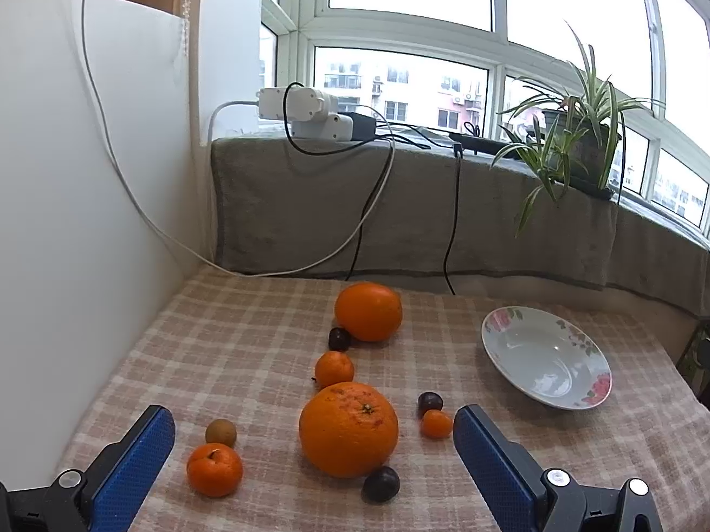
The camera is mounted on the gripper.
Operator: Pick the nearer of the large orange seen at (349, 426) and the white floral plate seen at (544, 355).
Robot: The large orange.
Operator: Would you mind estimating how wide the large orange seen at (349, 426) is (metres)?
Robot: 0.071m.
